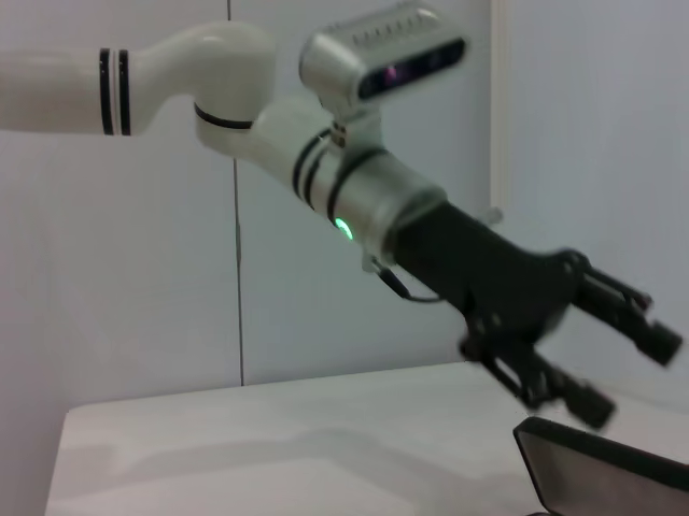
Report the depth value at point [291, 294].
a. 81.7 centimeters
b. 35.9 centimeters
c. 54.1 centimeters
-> a
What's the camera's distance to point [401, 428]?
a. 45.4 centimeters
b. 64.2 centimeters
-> b
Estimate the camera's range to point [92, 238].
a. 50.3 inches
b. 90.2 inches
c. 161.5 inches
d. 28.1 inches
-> d
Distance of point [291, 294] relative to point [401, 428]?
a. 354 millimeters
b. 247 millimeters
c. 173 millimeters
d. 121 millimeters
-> b
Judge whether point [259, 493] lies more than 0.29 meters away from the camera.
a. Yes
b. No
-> a
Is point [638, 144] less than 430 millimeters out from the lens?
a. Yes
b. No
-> b
